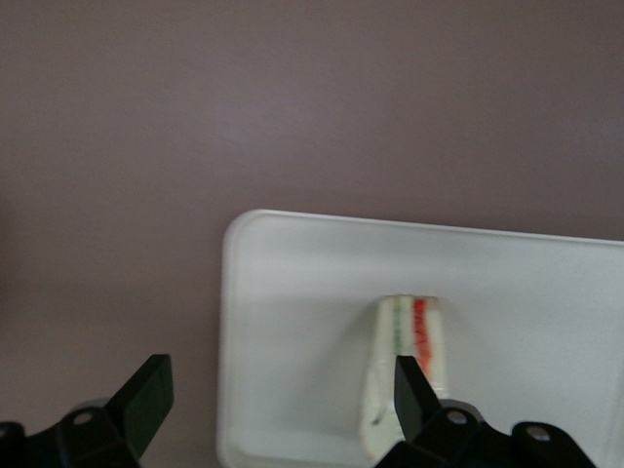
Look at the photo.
1. Depth of pixel (239, 315) from the viewer in mm? No need to be exact.
344
2. How far off is pixel (269, 167) from pixel (448, 155) in mm? No need to be exact.
149
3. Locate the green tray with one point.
Green tray not visible
4. Point to the tray.
(293, 293)
